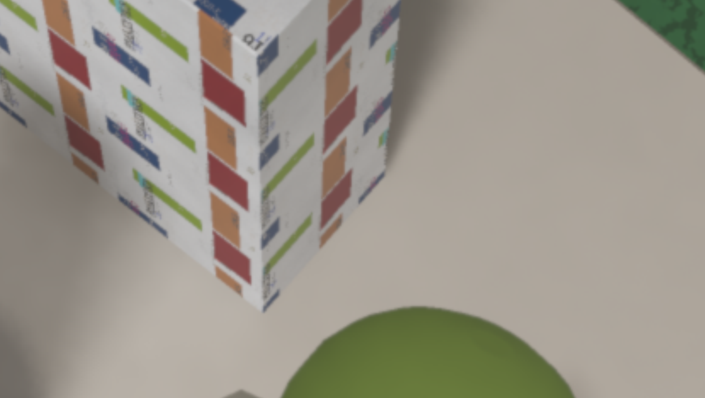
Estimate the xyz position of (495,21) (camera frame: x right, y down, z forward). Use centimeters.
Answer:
(4.8, -6.0, 88.5)

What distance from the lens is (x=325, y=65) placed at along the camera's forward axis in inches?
28.36

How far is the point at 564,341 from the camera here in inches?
33.13

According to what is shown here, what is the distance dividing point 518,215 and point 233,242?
107 mm

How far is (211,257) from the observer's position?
2.732ft

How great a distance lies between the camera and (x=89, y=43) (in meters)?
0.750

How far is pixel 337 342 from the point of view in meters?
0.473

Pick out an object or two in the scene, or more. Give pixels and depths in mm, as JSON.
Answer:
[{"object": "box", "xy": [165, 22], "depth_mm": 692}]

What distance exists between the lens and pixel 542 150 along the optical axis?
2.844 ft

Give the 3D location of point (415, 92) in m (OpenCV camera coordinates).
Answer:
(0.021, -0.036, 0.874)

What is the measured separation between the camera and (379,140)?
82.5cm

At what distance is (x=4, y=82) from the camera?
841 millimetres
